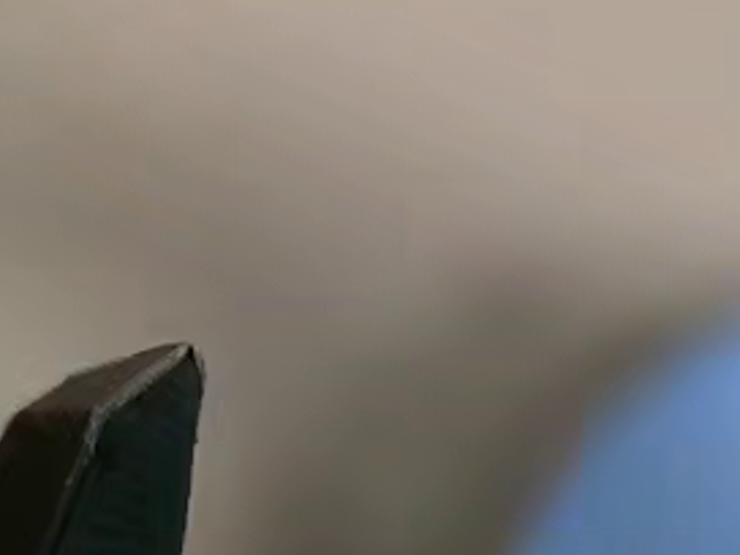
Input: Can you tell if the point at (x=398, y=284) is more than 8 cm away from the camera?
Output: yes
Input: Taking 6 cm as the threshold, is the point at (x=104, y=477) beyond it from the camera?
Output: yes
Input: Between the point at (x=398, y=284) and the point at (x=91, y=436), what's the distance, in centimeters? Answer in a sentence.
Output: From the point at (x=398, y=284) to the point at (x=91, y=436) it is 11.0 cm.
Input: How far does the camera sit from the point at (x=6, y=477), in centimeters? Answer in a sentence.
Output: The distance from the camera to the point at (x=6, y=477) is 7.2 cm.
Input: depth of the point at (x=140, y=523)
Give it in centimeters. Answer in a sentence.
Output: The range from the camera to the point at (x=140, y=523) is 8.1 cm.
